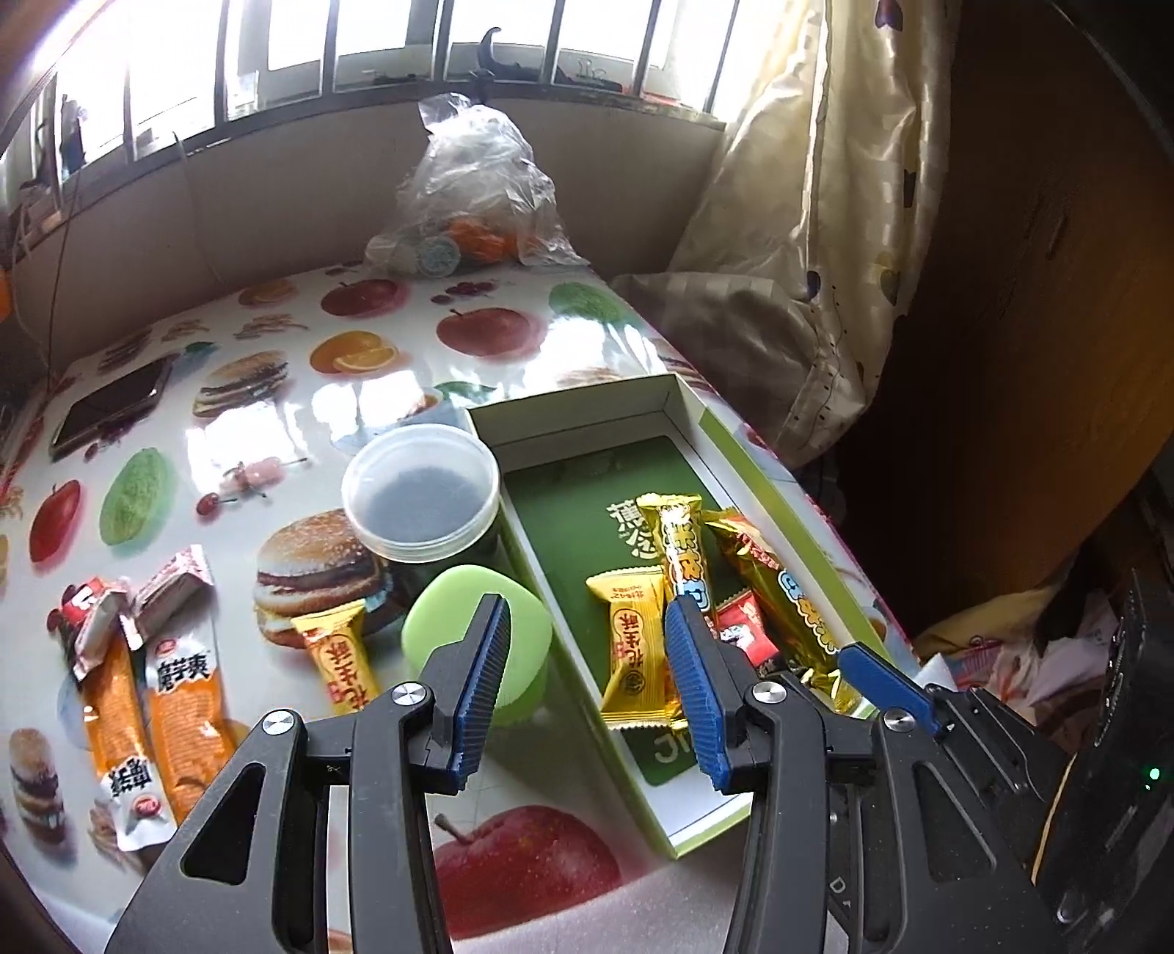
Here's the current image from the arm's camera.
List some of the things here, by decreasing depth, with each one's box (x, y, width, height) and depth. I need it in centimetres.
- clear plastic bag: [366, 93, 220, 184], 36.6 cm
- green cardboard box: [470, 374, 415, 484], 27.9 cm
- yellow candy wrapper: [636, 493, 81, 141], 23.5 cm
- red candy: [717, 589, 62, 80], 21.2 cm
- yellow candy wrapper: [702, 509, 159, 204], 20.0 cm
- yellow candy wrapper: [586, 567, 96, 162], 18.4 cm
- clear plastic container: [341, 424, 159, 152], 18.0 cm
- yellow candy wrapper: [291, 599, 89, 116], 17.0 cm
- green plastic container: [401, 565, 152, 161], 14.3 cm

